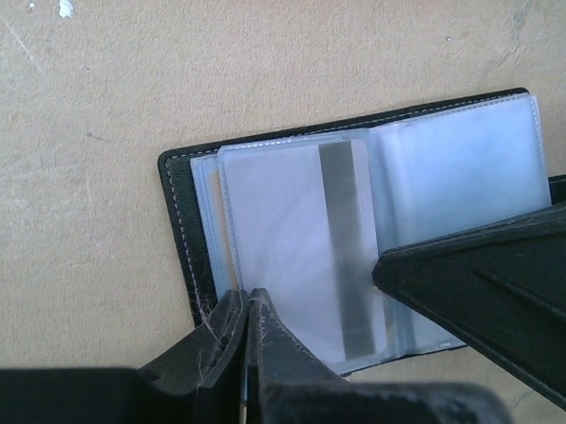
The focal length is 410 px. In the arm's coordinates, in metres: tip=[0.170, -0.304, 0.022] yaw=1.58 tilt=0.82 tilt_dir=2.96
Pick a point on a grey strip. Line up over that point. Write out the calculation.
Grey strip: at (338, 170)
Where the gripper would land: (243, 292)
Error right in the picture ~ 0.033 m
Error up in the picture ~ 0.048 m
Picture right, in the arm's axes = (cos(yaw), sin(yaw)) = (cos(1.58), sin(1.58)) = (-0.009, 1.000)
Picture up, in the arm's axes = (-sin(yaw), cos(yaw)) = (-1.000, -0.009)
Move = error right * picture right + error up * picture up = 0.033 * (-0.009, 1.000) + 0.048 * (-1.000, -0.009) = (-0.048, 0.033) m
New position = tip + move = (0.170, -0.304) + (-0.048, 0.033) = (0.122, -0.271) m
Distance to move = sqrt((-0.048)**2 + 0.033**2) = 0.058 m
Lined up already (within 0.02 m)? 0.058 >= 0.02, so no
